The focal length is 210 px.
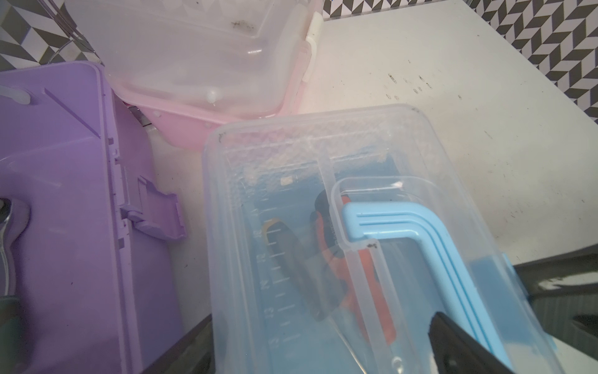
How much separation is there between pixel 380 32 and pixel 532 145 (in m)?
0.32

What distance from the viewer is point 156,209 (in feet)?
0.62

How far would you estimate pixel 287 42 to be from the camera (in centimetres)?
16.8

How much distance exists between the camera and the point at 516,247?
0.26 metres

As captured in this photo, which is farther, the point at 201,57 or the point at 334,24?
the point at 334,24

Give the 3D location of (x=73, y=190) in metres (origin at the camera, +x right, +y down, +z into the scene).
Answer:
(-0.252, -0.005, 0.220)

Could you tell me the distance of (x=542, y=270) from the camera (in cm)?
12.2

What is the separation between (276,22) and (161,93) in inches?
4.66

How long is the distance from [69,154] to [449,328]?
37.2 centimetres

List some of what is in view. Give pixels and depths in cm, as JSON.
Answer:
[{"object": "purple toolbox", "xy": [64, 194], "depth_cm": 21.8}, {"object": "pink toolbox", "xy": [193, 64], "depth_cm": 16.9}]

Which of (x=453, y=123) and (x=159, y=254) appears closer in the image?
(x=159, y=254)

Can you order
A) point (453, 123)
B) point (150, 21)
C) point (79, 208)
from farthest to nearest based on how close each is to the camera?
point (453, 123), point (79, 208), point (150, 21)

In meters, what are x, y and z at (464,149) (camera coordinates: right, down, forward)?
(0.227, -0.065, 0.312)

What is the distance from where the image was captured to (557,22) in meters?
0.41

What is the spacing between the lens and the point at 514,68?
1.359 ft

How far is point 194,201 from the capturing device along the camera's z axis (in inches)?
8.99

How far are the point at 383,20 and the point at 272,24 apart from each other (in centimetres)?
40.1

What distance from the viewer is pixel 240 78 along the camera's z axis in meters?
0.17
